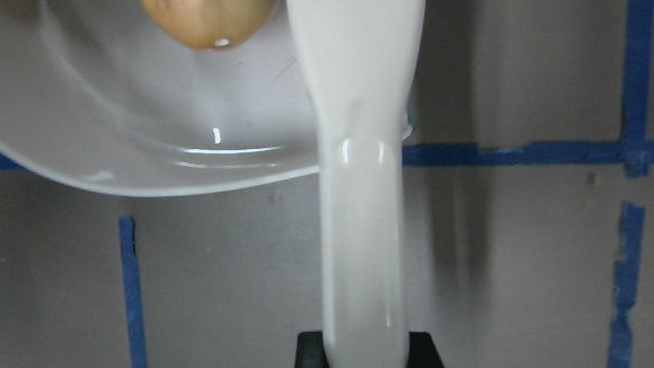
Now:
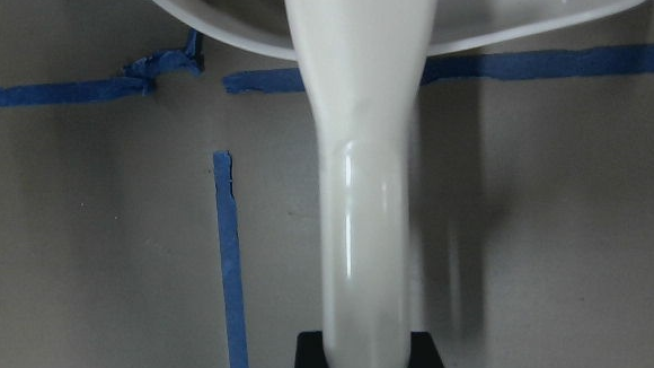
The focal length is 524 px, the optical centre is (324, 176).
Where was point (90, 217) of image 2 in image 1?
[9, 270]
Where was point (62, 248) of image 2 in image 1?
out of view
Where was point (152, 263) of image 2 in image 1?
[65, 312]
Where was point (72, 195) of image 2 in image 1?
out of view
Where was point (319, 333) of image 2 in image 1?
on the gripper
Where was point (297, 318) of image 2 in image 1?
[192, 360]
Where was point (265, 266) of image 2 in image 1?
[164, 316]
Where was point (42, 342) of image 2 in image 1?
out of view
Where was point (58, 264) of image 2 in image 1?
out of view
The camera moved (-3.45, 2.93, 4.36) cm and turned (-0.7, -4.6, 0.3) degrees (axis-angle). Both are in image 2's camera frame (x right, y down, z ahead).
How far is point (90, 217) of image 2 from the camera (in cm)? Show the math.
Same point in image 1: (9, 270)
Lens distortion: small
Without the rotation = (9, 270) rotated by (0.7, 4.6, -0.3) degrees = (65, 261)
Parallax in y = 261 - 217 = 44 px
Pixels from centre = 261 - 176 = 85 px
Depth = (focal length * move down - pixels from centre * move ahead) / parallax = (524 * 2.93 - 85 * 4.36) / 44 = (1535.32 - 370.6) / 44 = 1164.72 / 44 = 26.5 cm
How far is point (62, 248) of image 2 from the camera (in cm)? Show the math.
Same point in image 1: out of view, so can't triangulate
Depth: about 27.2 cm
